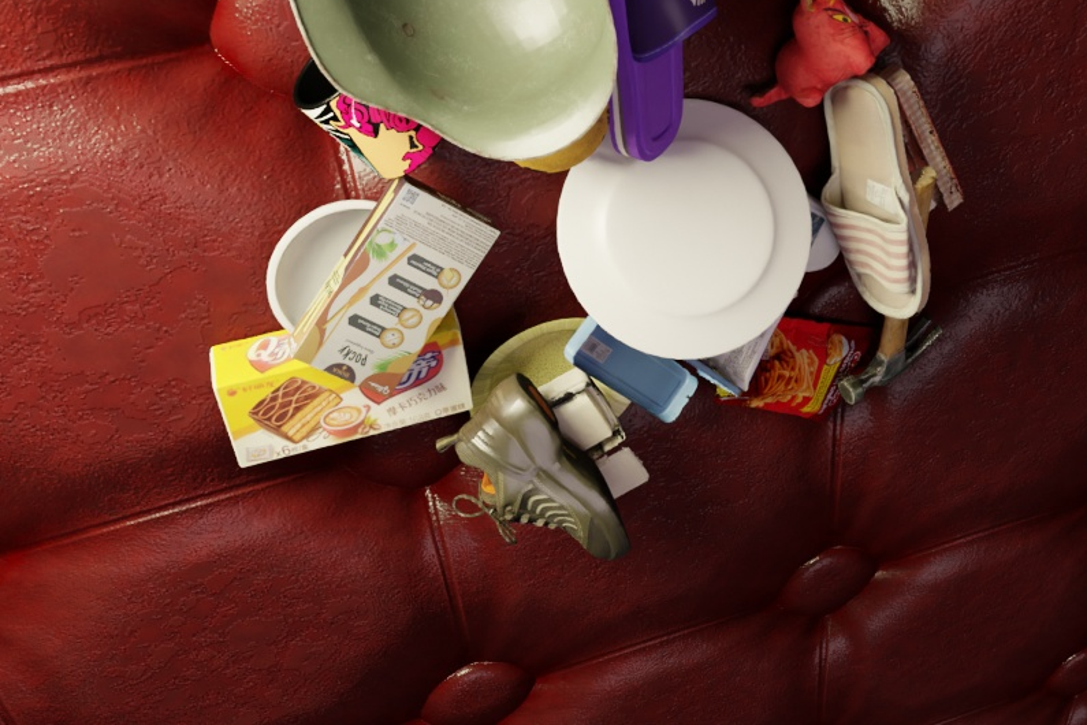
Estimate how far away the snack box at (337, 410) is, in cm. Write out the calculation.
Opposite edges: (218, 407), (463, 346)
Physical size parallel to the image plane ≈ 24.2 cm
Size in pixels = √((463 - 218)² + (407 - 346)²) = 252 px
Focal length ≈ 1250 px
Distance from the camera = focal length × physical size / size in pixels = 1250 × 24.2 / 252 = 120.0 cm
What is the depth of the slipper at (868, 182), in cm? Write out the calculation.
Opposite edges: (846, 80), (897, 318)
Physical size parallel to the image plane ≈ 23.8 cm
Size in pixels = √((897 - 846)² + (318 - 80)²) = 243 px
Distance from the camera = focal length × physical size / size in pixels = 1250 × 23.8 / 243 = 122.4 cm
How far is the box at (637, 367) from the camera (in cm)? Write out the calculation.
Opposite edges: (575, 332), (688, 402)
Physical size parallel to the image plane ≈ 13.5 cm
Size in pixels = √((688 - 575)² + (402 - 332)²) = 133 px
Distance from the camera = focal length × physical size / size in pixels = 1250 × 13.5 / 133 = 126.9 cm
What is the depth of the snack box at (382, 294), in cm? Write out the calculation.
Opposite edges: (449, 200), (330, 373)
Physical size parallel to the image plane ≈ 18.7 cm
Size in pixels = √((449 - 330)² + (373 - 200)²) = 210 px
Distance from the camera = focal length × physical size / size in pixels = 1250 × 18.7 / 210 = 111.3 cm
